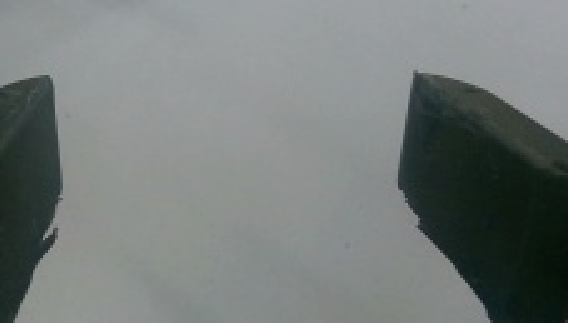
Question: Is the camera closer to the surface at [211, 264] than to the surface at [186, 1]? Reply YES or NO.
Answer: YES

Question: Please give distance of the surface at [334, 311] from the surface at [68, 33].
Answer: My estimate is 17.9 centimetres.

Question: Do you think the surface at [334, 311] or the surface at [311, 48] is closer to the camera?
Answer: It looks like the surface at [334, 311] is nearer.

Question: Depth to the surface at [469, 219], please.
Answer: I'd say 9.2 centimetres.

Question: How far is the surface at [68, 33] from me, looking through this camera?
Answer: About 25.5 centimetres from the camera.

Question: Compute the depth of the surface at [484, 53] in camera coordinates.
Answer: It's roughly 26.2 centimetres from the lens.

